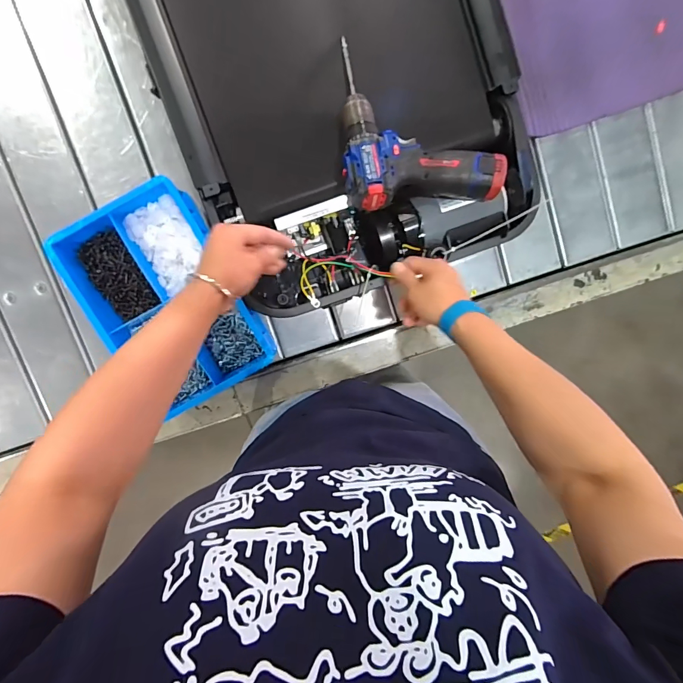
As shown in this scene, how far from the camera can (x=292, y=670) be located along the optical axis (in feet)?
0.526

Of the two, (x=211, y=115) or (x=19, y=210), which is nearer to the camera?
(x=211, y=115)

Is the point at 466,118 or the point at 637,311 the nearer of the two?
the point at 466,118

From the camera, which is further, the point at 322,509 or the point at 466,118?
the point at 466,118

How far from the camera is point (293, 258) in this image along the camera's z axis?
608 mm

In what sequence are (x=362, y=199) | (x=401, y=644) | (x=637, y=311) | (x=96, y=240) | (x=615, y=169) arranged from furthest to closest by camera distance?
(x=637, y=311)
(x=615, y=169)
(x=96, y=240)
(x=362, y=199)
(x=401, y=644)

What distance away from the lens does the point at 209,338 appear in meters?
0.625

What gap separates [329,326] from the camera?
2.163ft

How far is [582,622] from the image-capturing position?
173mm

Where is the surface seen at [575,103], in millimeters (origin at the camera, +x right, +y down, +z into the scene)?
(369, -376, 624)

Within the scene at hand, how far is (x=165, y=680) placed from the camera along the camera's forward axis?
0.508 ft

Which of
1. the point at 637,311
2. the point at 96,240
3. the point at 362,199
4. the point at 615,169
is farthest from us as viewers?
the point at 637,311

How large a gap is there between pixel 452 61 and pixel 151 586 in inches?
26.86

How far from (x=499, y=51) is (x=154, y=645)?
0.713 m

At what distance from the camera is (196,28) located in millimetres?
521

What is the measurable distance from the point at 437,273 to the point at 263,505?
35.8 cm

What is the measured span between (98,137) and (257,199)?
0.908 ft

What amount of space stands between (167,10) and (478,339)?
57.7 cm

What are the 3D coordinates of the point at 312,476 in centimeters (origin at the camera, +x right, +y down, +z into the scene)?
(-1.8, 8.3, 24.2)

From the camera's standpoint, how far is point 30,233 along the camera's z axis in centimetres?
59.2

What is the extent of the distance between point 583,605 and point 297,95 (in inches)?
24.18

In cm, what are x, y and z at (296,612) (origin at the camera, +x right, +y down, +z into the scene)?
(-2.1, 12.3, 17.7)

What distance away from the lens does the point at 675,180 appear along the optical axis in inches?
26.32
